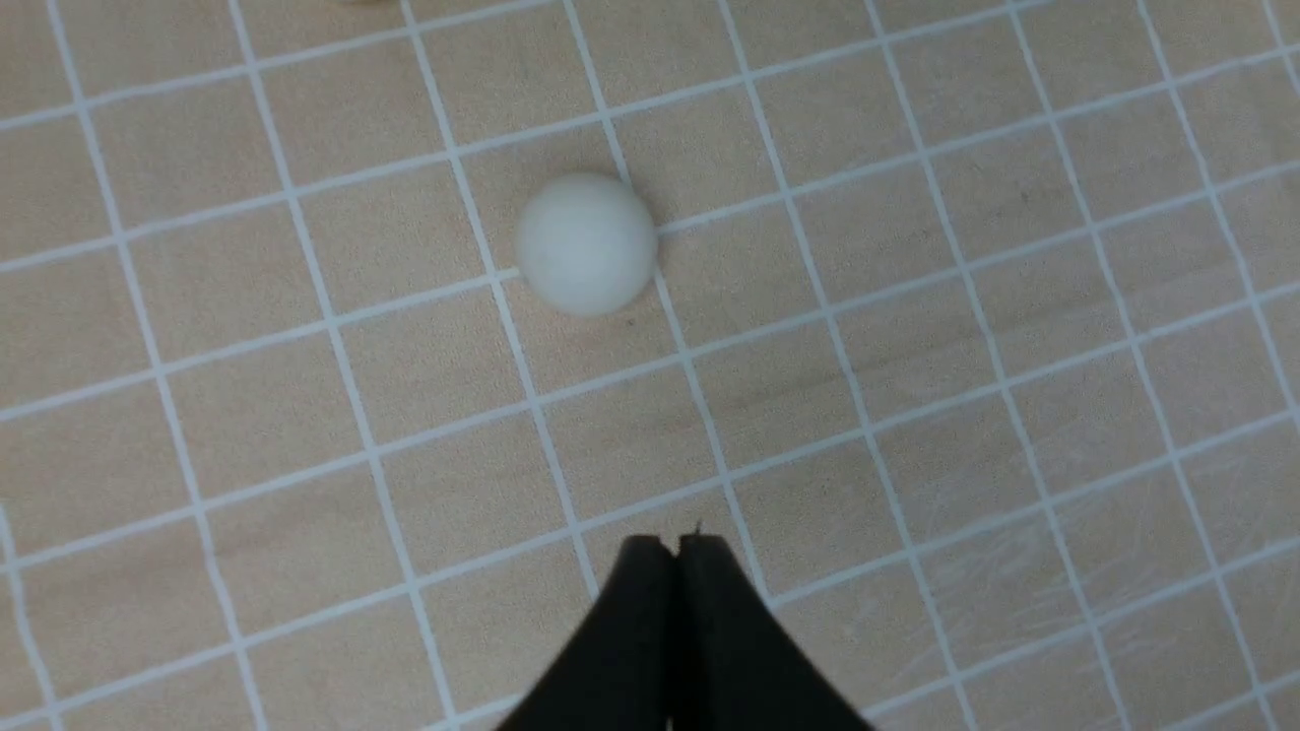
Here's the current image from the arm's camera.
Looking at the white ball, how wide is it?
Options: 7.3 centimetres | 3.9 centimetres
3.9 centimetres
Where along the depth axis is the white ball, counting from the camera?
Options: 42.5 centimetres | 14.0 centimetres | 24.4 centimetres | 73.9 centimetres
24.4 centimetres
